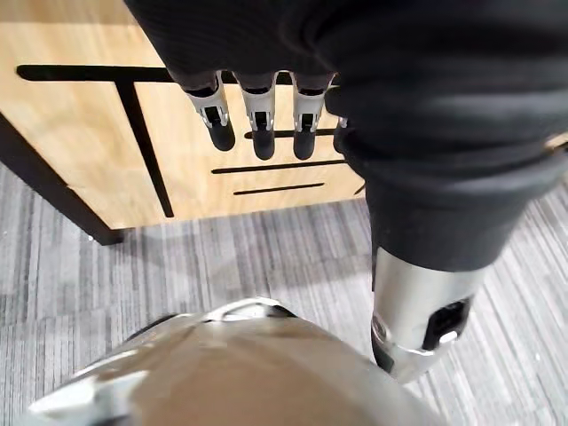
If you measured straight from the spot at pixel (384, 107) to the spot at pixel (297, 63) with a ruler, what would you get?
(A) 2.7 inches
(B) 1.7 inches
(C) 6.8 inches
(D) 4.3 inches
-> B
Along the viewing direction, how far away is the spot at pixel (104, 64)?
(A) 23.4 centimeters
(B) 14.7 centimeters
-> A
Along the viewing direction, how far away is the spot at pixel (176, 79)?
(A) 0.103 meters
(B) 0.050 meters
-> A
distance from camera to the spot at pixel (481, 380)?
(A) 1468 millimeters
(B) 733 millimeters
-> B
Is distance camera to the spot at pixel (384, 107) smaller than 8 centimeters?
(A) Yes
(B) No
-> A
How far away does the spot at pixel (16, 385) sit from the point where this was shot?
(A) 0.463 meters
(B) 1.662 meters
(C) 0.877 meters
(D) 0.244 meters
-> A
